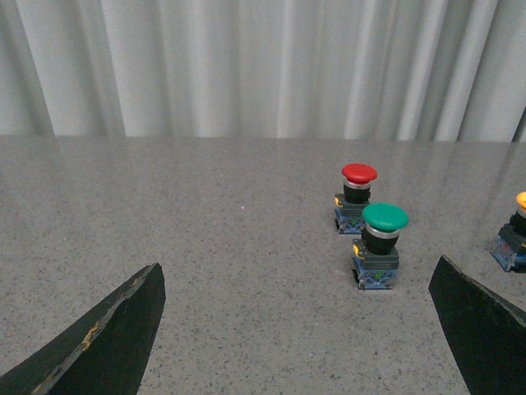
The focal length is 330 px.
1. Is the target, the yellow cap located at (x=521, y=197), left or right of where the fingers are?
Right
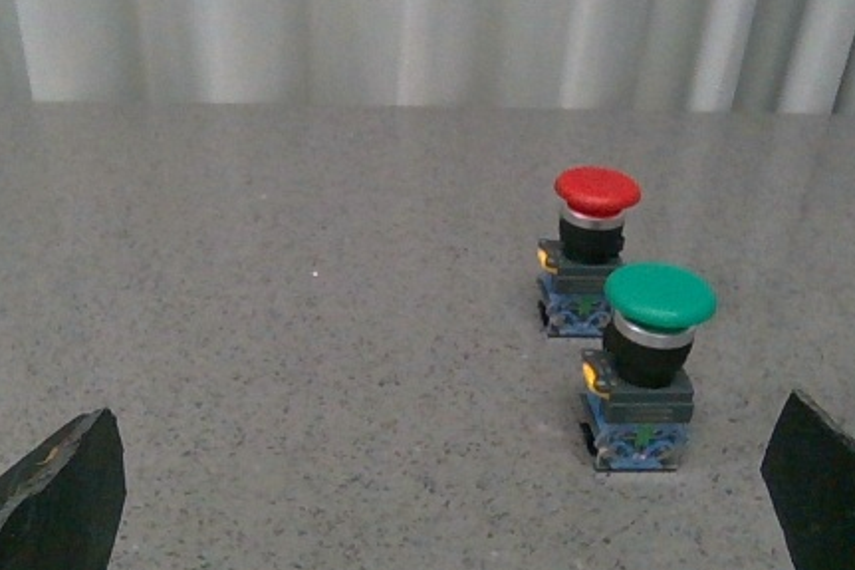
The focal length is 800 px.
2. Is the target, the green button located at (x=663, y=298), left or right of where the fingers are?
Right
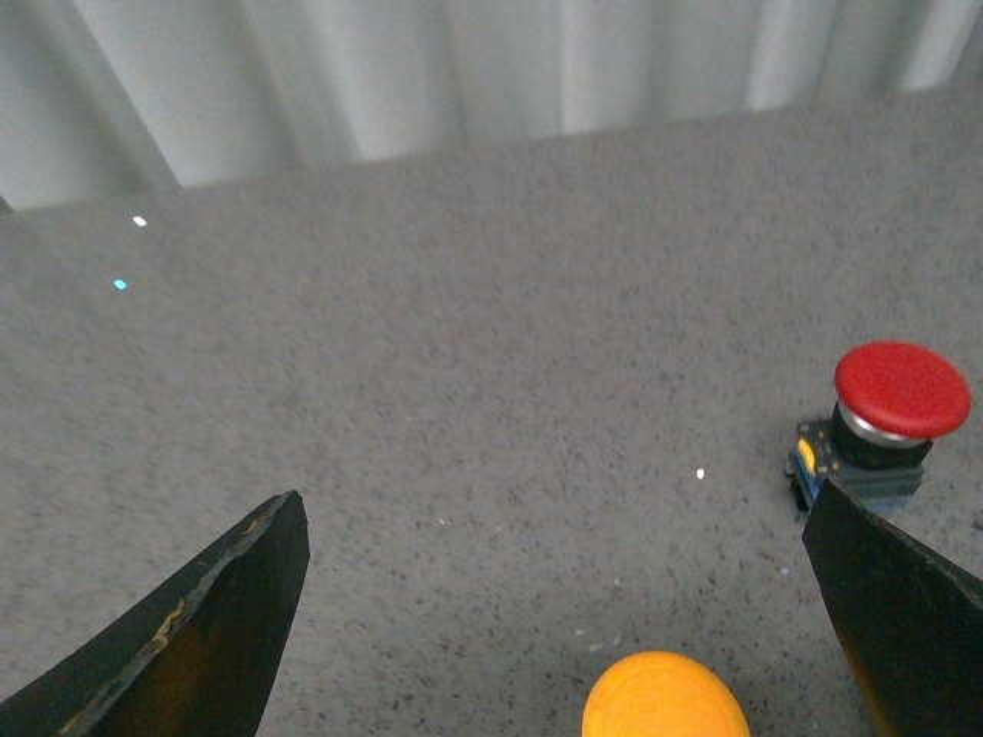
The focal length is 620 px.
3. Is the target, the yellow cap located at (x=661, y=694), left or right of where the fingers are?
Right
